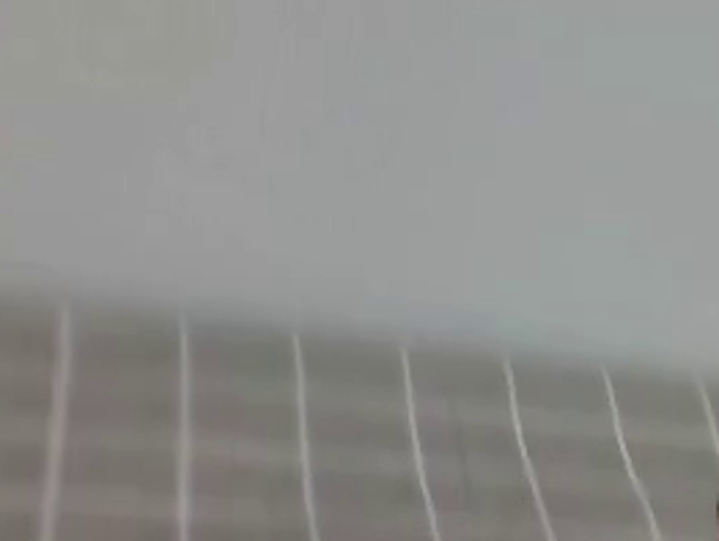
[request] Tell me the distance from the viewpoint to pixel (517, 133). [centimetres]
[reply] 69.7 centimetres.
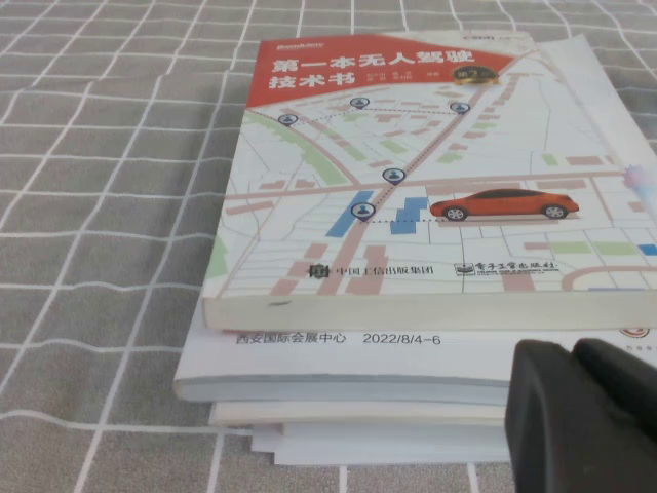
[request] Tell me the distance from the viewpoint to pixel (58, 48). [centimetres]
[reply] 53.1 centimetres.
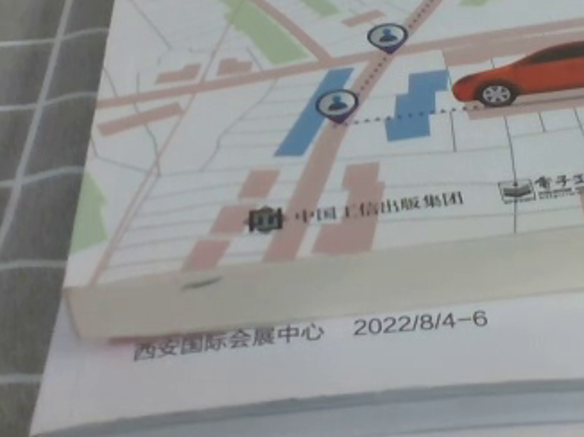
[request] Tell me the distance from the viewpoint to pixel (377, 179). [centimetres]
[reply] 23.9 centimetres.
